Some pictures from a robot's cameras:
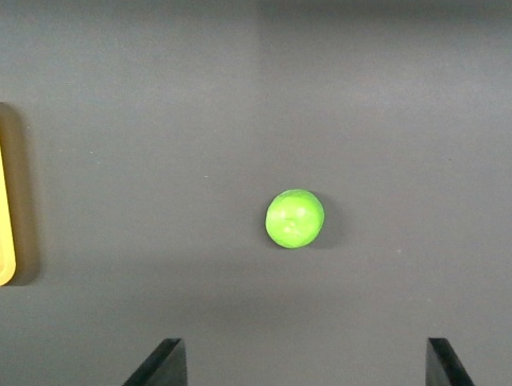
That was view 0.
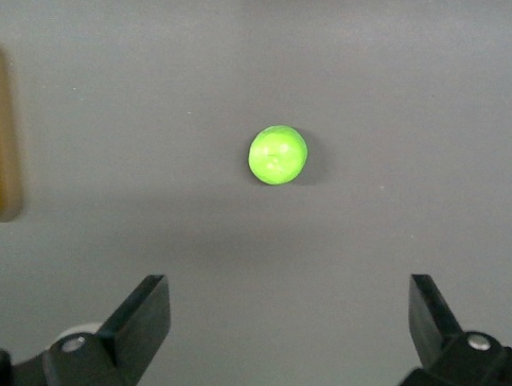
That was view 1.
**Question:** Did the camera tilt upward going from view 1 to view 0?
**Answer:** yes

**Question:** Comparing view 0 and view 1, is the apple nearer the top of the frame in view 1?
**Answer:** yes

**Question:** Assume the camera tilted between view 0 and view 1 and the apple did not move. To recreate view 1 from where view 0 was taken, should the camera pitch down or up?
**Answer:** down

